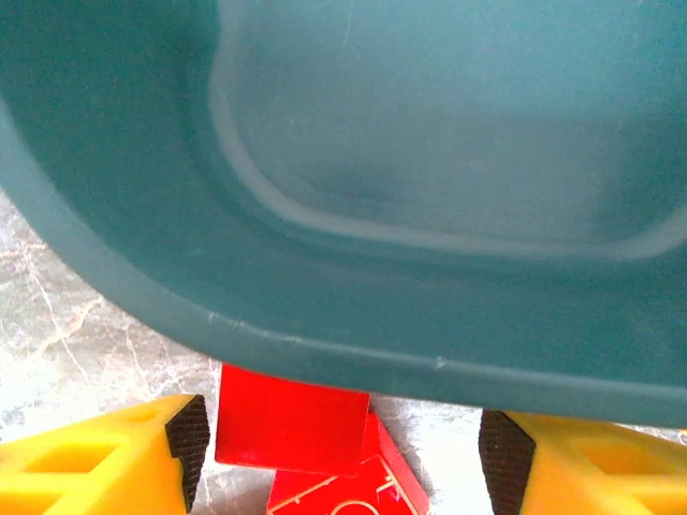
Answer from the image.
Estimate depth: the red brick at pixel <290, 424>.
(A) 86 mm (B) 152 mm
A
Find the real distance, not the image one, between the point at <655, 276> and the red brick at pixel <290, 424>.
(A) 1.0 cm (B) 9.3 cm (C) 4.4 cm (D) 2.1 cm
B
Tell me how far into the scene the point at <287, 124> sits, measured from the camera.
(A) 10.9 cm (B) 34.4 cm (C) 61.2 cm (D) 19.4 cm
A
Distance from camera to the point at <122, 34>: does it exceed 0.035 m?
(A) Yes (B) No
A
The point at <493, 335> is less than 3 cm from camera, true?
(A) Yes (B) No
B
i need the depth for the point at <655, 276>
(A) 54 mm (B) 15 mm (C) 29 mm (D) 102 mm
D
